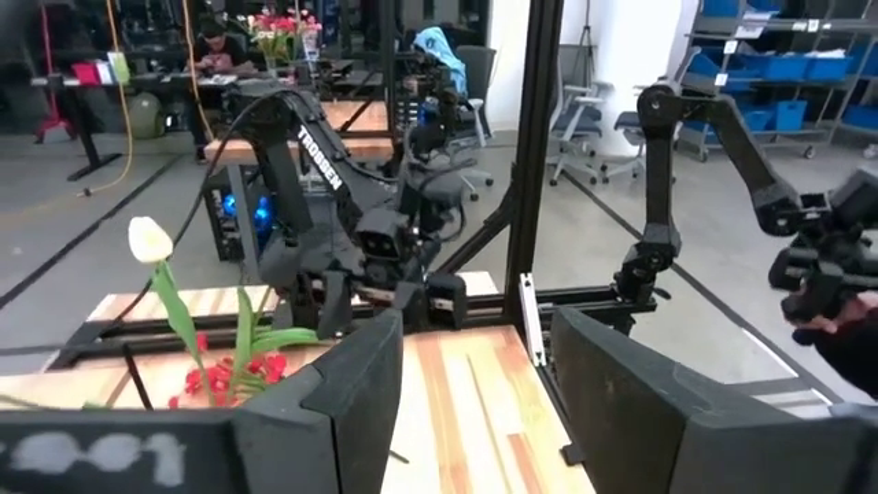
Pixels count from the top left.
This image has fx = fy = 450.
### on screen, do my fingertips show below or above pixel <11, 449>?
In the image, the fingertips are above pixel <11, 449>.

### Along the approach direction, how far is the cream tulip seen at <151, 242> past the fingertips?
The cream tulip seen at <151, 242> is 11.9 inches ahead.

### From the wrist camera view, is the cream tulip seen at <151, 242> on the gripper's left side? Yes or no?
Yes

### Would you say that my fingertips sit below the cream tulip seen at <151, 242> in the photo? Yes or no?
Yes.

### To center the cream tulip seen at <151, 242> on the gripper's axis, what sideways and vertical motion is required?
The alignment correction needed for the cream tulip seen at <151, 242> in the end effector's frame is 11.4 inches to the left and 3.2 inches down.

